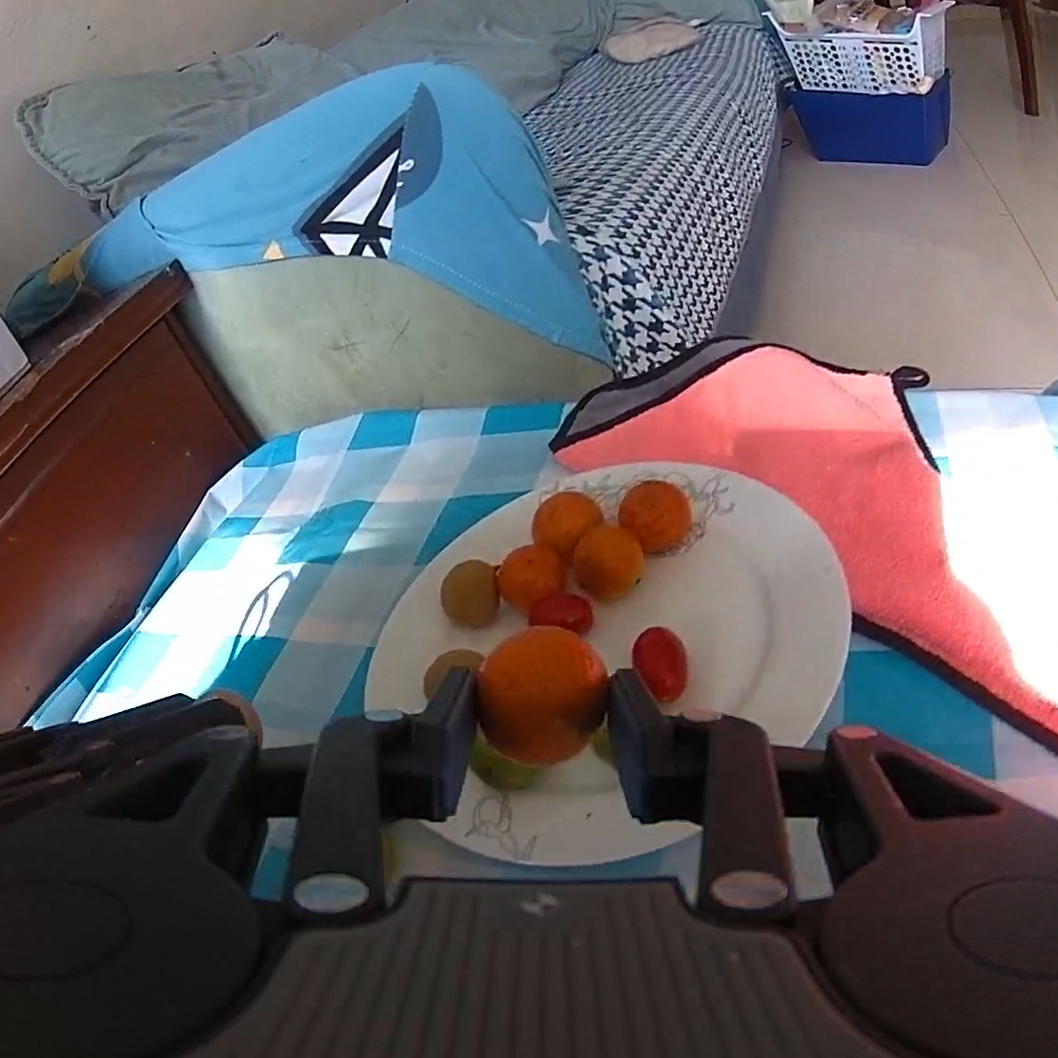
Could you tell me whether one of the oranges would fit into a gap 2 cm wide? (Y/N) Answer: N.
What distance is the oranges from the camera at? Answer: ~29.7 cm.
